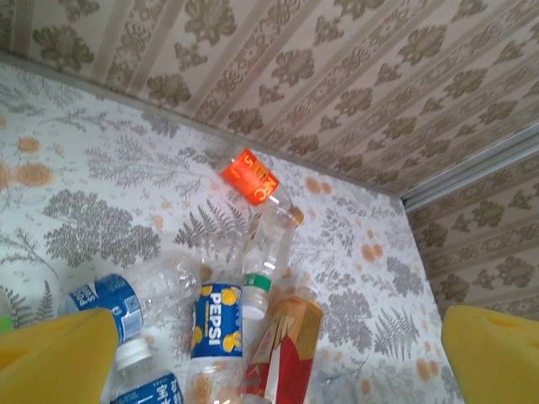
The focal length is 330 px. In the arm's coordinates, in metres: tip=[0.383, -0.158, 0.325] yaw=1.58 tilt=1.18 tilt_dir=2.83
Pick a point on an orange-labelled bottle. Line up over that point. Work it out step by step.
Orange-labelled bottle: pixel (253, 178)
Spot straight below the gripper: (71, 399)
Gap right in the picture ~ 0.145 m
Gap up in the picture ~ 0.284 m
Picture right, in the arm's axes = (cos(yaw), sin(yaw)) = (cos(1.58), sin(1.58)) = (-0.009, 1.000)
Picture up, in the arm's axes = (-sin(yaw), cos(yaw)) = (-1.000, -0.009)
Move = gap right * picture right + gap up * picture up = 0.145 * (-0.009, 1.000) + 0.284 * (-1.000, -0.009) = (-0.285, 0.142) m
New position = tip + move = (0.383, -0.158) + (-0.285, 0.142) = (0.098, -0.016) m
Length of the move = sqrt((-0.285)**2 + 0.142**2) = 0.318 m
Lined up already (within 0.02 m)? 0.318 >= 0.02, so no
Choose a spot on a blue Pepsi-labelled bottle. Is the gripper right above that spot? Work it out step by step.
Blue Pepsi-labelled bottle: pixel (217, 320)
Spot straight below the gripper: (71, 399)
Gap right in the picture ~ 0.110 m
Gap up in the picture ~ 0.075 m
Picture right, in the arm's axes = (cos(yaw), sin(yaw)) = (cos(1.58), sin(1.58)) = (-0.009, 1.000)
Picture up, in the arm's axes = (-sin(yaw), cos(yaw)) = (-1.000, -0.009)
Move = gap right * picture right + gap up * picture up = 0.110 * (-0.009, 1.000) + 0.075 * (-1.000, -0.009) = (-0.076, 0.109) m
New position = tip + move = (0.383, -0.158) + (-0.076, 0.109) = (0.307, -0.049) m
Length of the move = sqrt((-0.076)**2 + 0.109**2) = 0.133 m
Lined up (within 0.02 m)? 0.133 >= 0.02, so no
